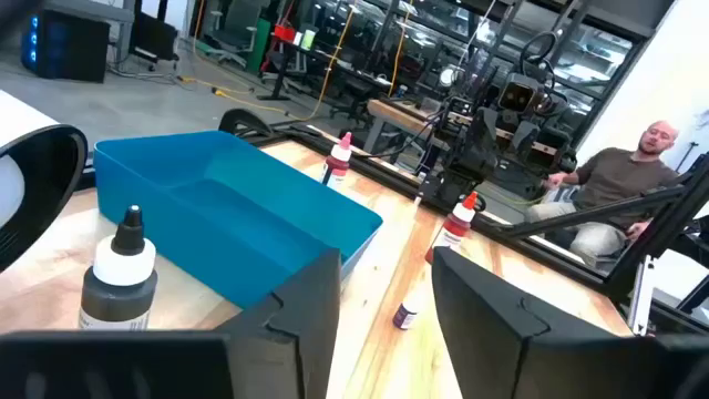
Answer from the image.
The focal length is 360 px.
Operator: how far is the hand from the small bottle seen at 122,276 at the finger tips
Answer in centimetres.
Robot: Around 15 cm
